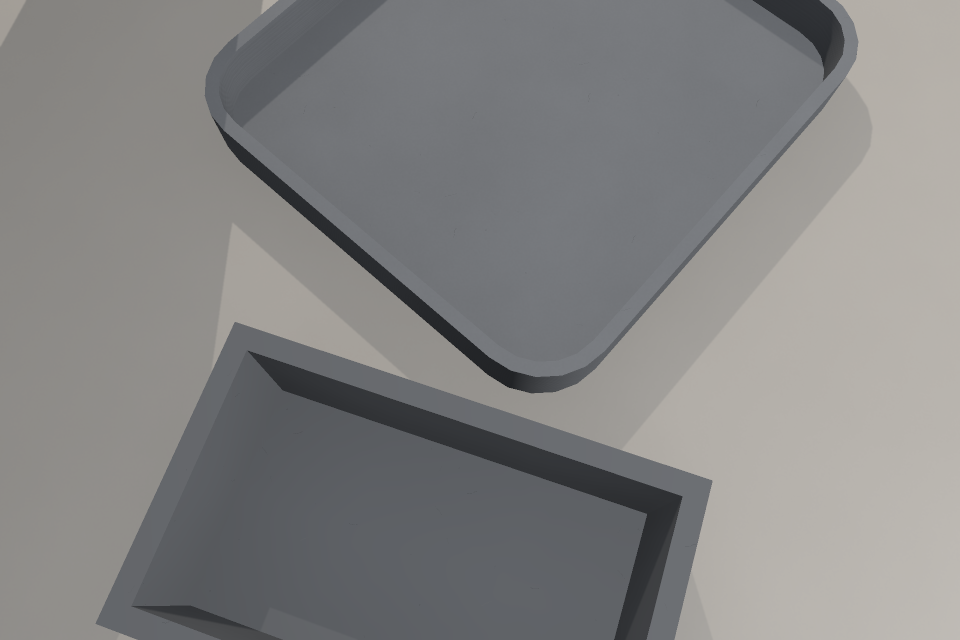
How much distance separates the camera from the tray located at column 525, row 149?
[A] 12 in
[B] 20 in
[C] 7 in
[A] 12 in
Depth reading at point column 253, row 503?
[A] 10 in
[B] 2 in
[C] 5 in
[A] 10 in
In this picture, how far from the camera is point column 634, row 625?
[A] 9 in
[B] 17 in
[A] 9 in
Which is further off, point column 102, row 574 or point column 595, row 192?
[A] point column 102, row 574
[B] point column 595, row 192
[B] point column 595, row 192
